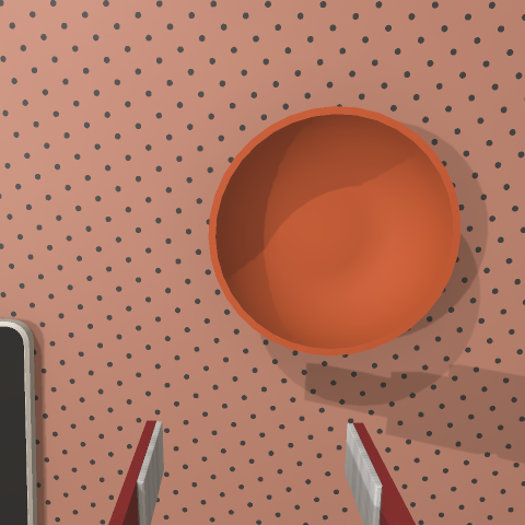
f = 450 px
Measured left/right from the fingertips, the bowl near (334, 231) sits 0.040 meters to the right.
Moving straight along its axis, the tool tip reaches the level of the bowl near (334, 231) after 0.076 meters.
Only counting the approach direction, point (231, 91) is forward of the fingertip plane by 0.084 meters.
